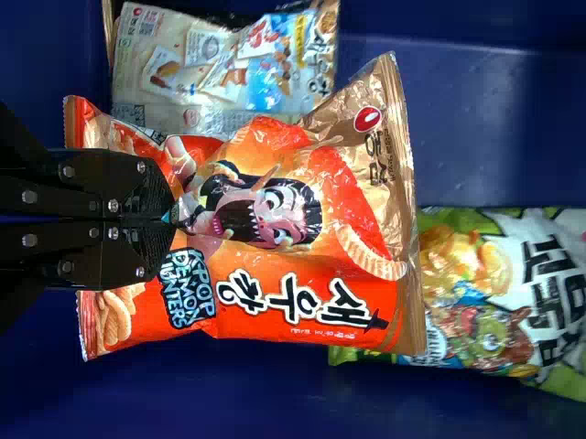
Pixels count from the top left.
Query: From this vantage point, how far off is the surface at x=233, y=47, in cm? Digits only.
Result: 18.8
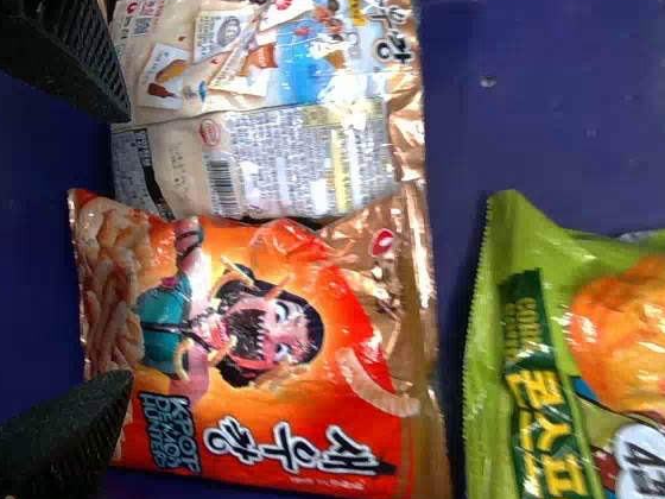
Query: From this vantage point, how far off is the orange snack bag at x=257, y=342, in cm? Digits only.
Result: 23.1
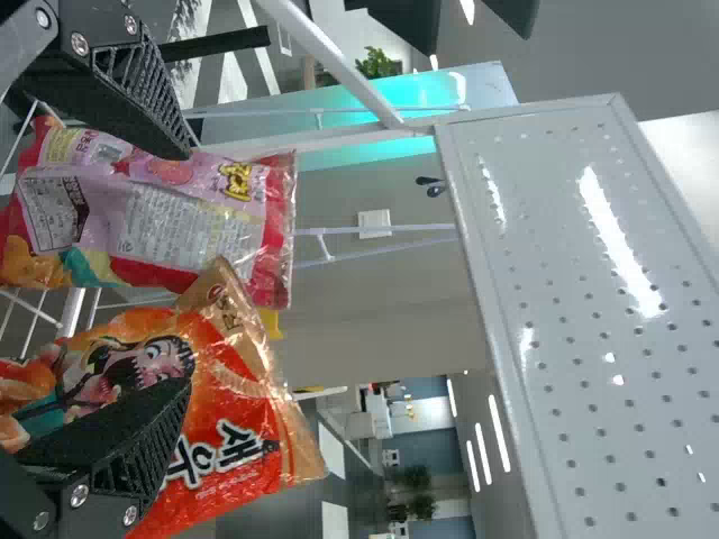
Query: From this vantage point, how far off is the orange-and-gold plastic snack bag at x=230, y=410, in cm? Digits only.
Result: 27.9
